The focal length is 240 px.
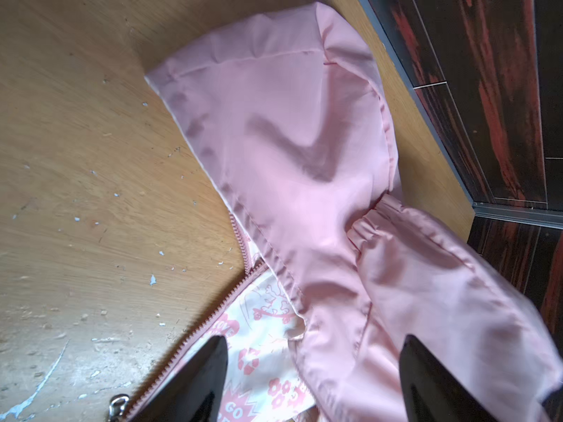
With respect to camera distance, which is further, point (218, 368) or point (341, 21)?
point (341, 21)

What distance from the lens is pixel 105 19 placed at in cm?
17.1

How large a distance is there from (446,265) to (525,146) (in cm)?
40.5

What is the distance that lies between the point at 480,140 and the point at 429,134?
119 millimetres

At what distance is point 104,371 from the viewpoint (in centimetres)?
19.6

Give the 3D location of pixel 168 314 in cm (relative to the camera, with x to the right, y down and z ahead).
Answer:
(-9.5, 8.3, 21.6)

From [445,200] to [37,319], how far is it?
0.641 metres

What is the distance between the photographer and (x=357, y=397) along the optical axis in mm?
211

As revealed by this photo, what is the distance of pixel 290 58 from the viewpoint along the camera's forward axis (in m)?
0.211

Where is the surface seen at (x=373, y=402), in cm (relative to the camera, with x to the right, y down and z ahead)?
(8.5, 16.5, 20.6)

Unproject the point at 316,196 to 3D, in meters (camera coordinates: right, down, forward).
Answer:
(0.036, -0.013, 0.227)

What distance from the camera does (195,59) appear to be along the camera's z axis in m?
0.184

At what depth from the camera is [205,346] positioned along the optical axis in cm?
8.8

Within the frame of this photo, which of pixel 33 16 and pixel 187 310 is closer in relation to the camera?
pixel 33 16

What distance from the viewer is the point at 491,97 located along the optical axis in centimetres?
34.2

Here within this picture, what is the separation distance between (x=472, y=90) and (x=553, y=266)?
0.526 metres

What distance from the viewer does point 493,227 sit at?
64.5cm

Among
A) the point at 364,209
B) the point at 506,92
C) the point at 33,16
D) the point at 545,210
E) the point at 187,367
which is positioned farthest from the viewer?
the point at 545,210

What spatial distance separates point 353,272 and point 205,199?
15.6 cm

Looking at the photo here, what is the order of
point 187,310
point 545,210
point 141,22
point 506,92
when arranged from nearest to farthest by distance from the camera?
point 141,22
point 187,310
point 506,92
point 545,210

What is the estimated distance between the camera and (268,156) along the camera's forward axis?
0.211m

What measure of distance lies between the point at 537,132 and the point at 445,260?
37.0 centimetres

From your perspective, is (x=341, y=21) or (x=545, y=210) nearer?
(x=341, y=21)
